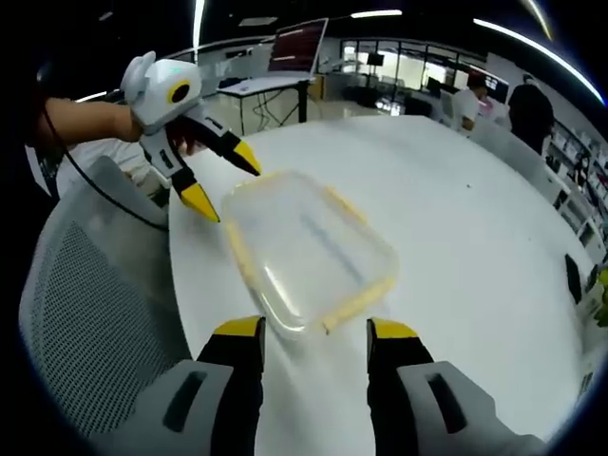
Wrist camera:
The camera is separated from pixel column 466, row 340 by 0.151 metres.
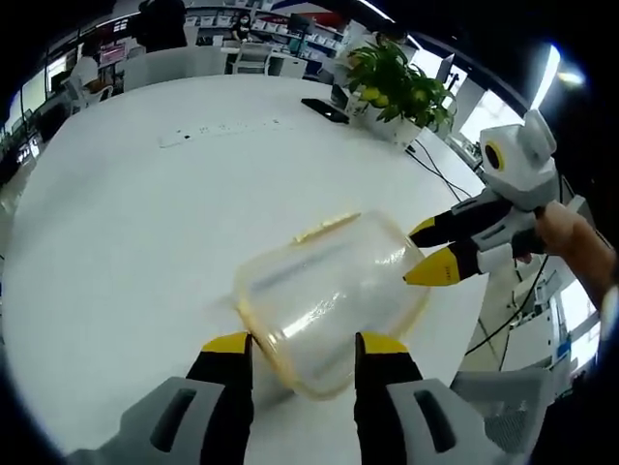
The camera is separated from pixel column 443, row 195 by 0.509 metres.
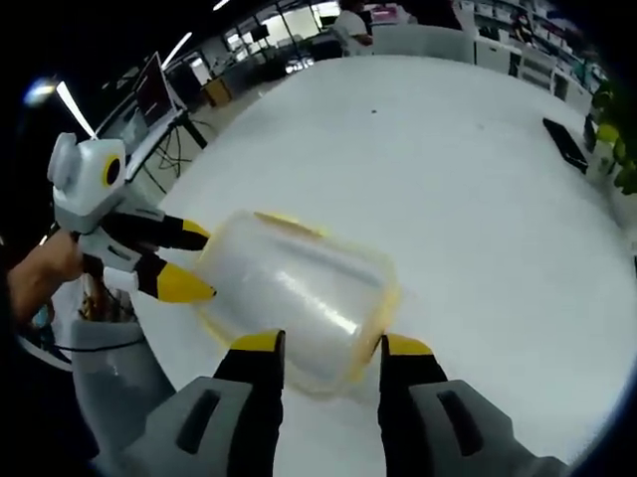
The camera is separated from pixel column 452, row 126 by 0.278 metres.
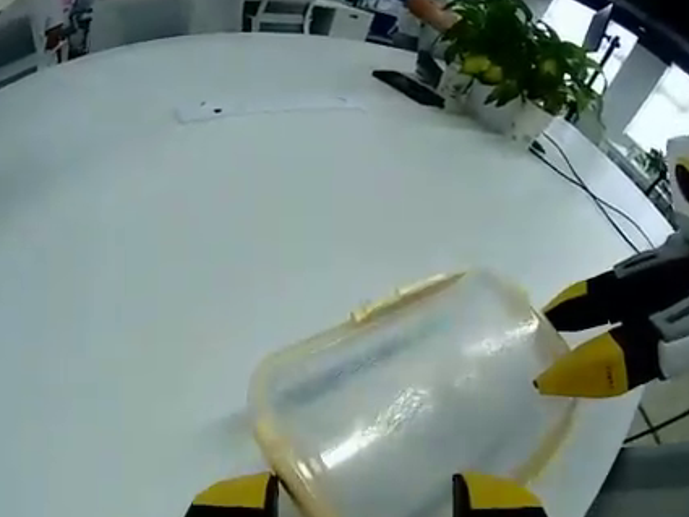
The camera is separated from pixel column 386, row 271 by 0.284 metres.
